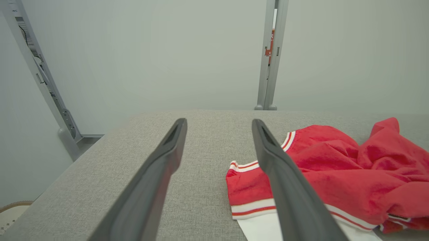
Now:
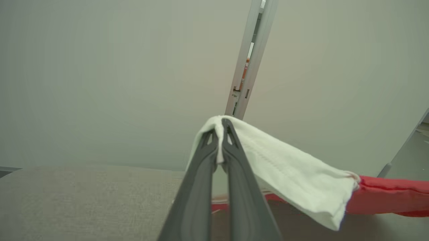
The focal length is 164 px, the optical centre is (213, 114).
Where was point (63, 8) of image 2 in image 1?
[128, 13]
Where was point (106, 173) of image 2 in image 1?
[180, 109]
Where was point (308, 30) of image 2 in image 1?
out of view
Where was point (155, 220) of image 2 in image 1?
[215, 122]
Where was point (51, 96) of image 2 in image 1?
[129, 79]
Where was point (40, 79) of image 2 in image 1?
[121, 68]
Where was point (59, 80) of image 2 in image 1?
[133, 67]
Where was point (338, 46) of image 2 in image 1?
out of view
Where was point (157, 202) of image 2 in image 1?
[214, 116]
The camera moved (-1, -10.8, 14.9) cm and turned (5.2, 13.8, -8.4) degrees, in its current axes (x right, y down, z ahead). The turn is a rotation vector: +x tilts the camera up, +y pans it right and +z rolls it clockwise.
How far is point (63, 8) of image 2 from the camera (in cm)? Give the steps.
Match in image 1: (128, 13)
Lens distortion: too large to triangulate
Estimated depth ≈ 42.3 cm
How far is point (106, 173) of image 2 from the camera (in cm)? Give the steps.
Match in image 1: (180, 109)
Lens distortion: small
Without the rotation = (180, 109) rotated by (-5.2, -13.8, 8.4) degrees = (136, 116)
Parallax in y = 116 − 173 = -57 px
Pixels from centre = 116 − 114 = 2 px
Depth = (focal length × move down − pixels from centre × move ahead) / parallax = (164 × (-10.8) − 2 × 14.9) / (-57) = (-1771.2 − 29.8) / (-57) = -1801 / (-57) = 31.6 cm
